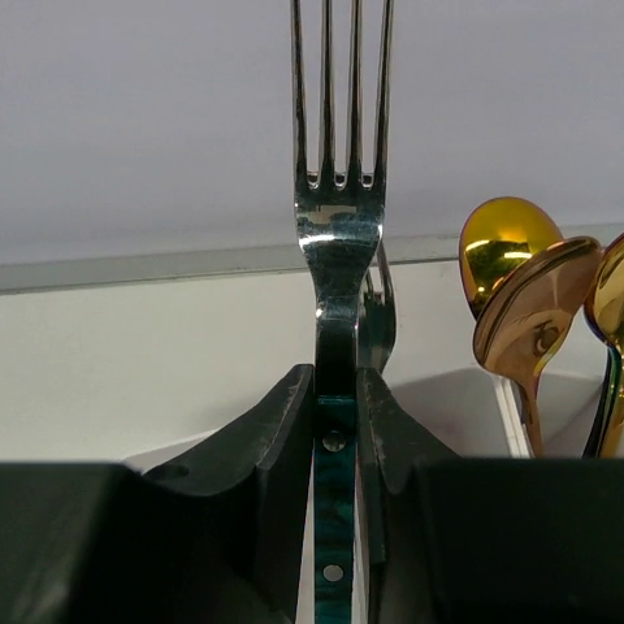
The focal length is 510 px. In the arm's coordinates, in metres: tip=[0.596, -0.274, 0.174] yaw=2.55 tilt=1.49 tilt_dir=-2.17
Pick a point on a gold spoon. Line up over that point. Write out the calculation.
Gold spoon: at (529, 312)
Going straight down, the gripper lands at: (335, 377)
Gap right in the image ~ 0.048 m
Gap up in the image ~ 0.004 m
Image right, in the arm's axes = (cos(yaw), sin(yaw)) = (cos(2.55), sin(2.55)) = (-0.830, 0.558)
Image up, in the arm's axes = (-sin(yaw), cos(yaw)) = (-0.558, -0.830)
Move = gap right * image right + gap up * image up = 0.048 * (-0.830, 0.558) + 0.004 * (-0.558, -0.830) = (-0.042, 0.023) m
Target = tip + move = (0.596, -0.274) + (-0.042, 0.023) = (0.554, -0.251) m
Length of the move = sqrt((-0.042)**2 + 0.023**2) = 0.048 m
Lined up to begin with (within 0.02 m)? 0.048 >= 0.02, so no
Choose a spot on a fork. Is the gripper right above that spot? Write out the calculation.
Fork: at (338, 207)
Going straight down, the gripper lands at: (335, 377)
Gap right in the image ~ -0.001 m
Gap up in the image ~ 0.027 m
Image right, in the arm's axes = (cos(yaw), sin(yaw)) = (cos(2.55), sin(2.55)) = (-0.830, 0.558)
Image up, in the arm's axes = (-sin(yaw), cos(yaw)) = (-0.558, -0.830)
Move = gap right * image right + gap up * image up = -0.001 * (-0.830, 0.558) + 0.027 * (-0.558, -0.830) = (-0.014, -0.023) m
Target = tip + move = (0.596, -0.274) + (-0.014, -0.023) = (0.582, -0.297) m
Length of the move = sqrt((-0.014)**2 + (-0.023)**2) = 0.027 m
Lined up (within 0.02 m)? 0.027 >= 0.02, so no
